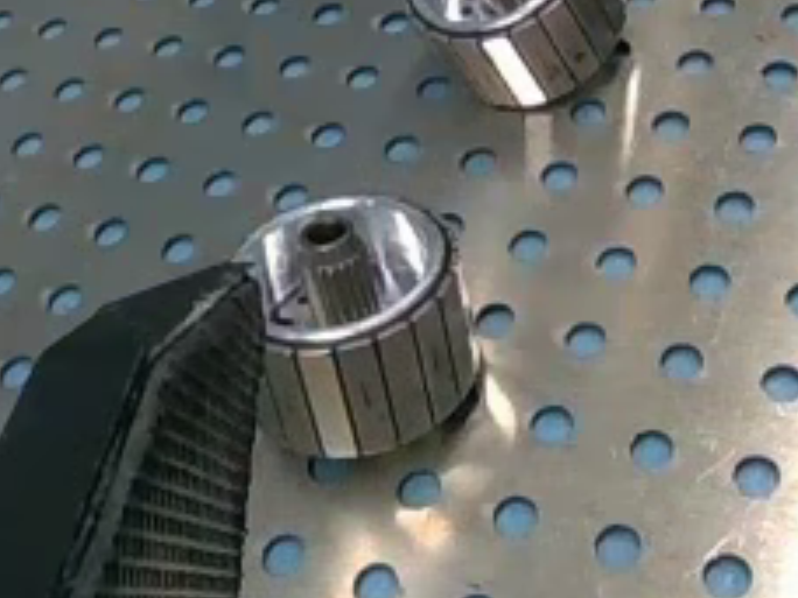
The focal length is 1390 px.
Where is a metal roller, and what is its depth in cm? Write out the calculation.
Pixel: (369, 333)
Edges: (342, 196), (379, 452)
Size in pixels = √((379 - 342)² + (452 - 196)²) = 259 px
Actual size ≈ 4.2 cm
Depth = focal length · actual size / size in pixels = 1390 · 4.2 / 259 = 22.5 cm
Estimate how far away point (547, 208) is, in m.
0.258
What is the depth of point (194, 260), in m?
0.266
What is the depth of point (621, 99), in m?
0.272
